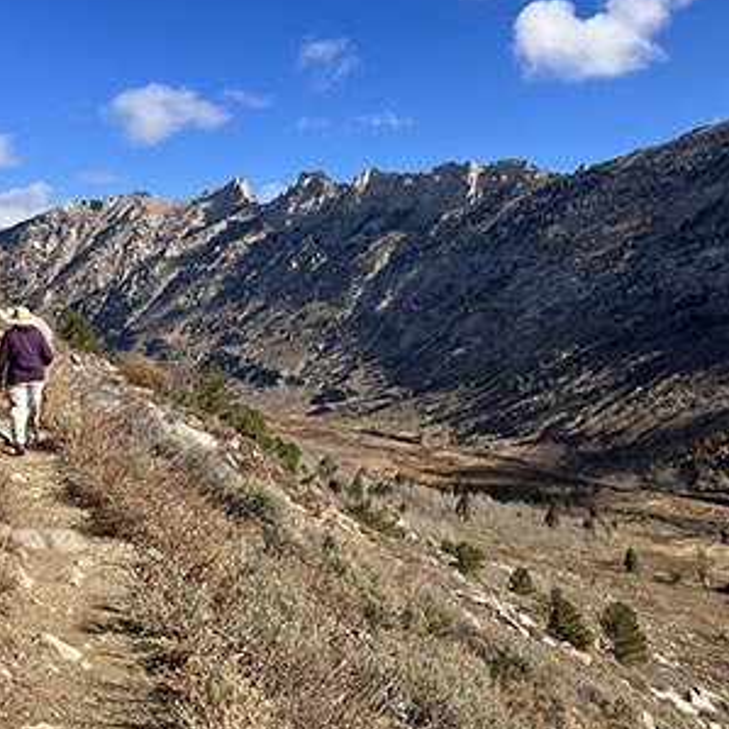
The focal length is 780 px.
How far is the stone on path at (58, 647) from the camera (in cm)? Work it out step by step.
Endpoints: (39, 636), (81, 660)
Actual size ~ 35.2 cm
Apparent size = sqrt((81 - 39)**2 + (660 - 636)**2) = 48 px
Depth = focal length * actual size / apparent size = 780 * 35.2 / 48 = 572.0 cm
